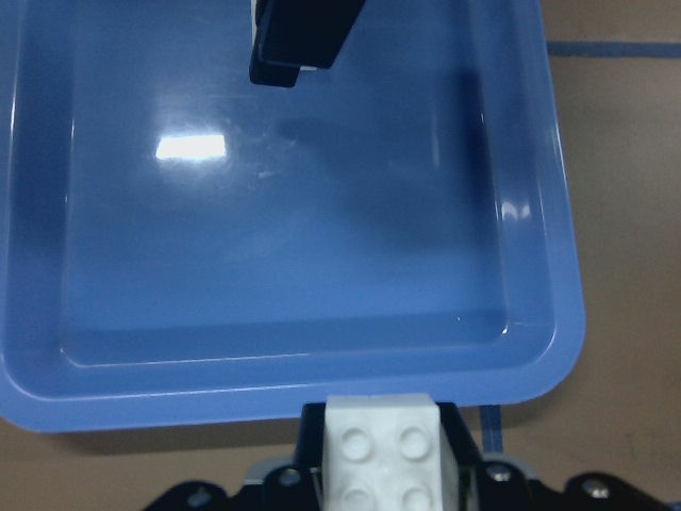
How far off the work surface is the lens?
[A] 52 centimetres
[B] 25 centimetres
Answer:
B
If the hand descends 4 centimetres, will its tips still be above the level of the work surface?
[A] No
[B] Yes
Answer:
B
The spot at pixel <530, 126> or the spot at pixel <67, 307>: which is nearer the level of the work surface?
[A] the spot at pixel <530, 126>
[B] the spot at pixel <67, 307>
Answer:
B
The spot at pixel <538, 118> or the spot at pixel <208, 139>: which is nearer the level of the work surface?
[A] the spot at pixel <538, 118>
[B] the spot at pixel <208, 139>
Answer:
B
